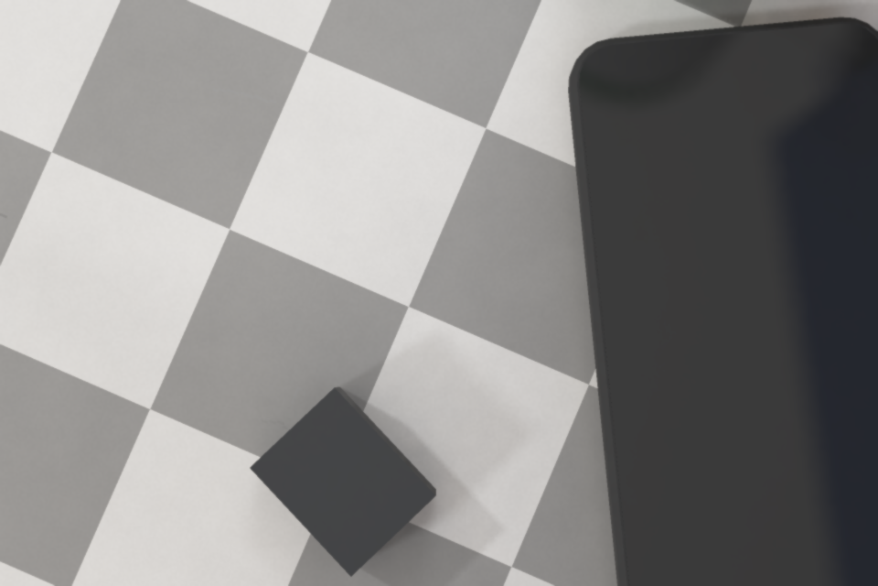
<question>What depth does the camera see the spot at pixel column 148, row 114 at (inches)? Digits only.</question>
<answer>12.9</answer>
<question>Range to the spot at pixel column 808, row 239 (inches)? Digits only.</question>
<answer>12.5</answer>
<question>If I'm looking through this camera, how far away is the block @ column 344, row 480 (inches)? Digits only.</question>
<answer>12.0</answer>
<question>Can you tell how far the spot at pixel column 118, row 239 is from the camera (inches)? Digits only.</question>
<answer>12.8</answer>
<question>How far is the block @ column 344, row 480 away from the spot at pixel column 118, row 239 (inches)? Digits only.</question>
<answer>3.1</answer>
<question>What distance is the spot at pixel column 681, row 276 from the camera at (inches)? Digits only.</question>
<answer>12.5</answer>
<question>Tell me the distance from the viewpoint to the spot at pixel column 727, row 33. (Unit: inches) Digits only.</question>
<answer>12.6</answer>
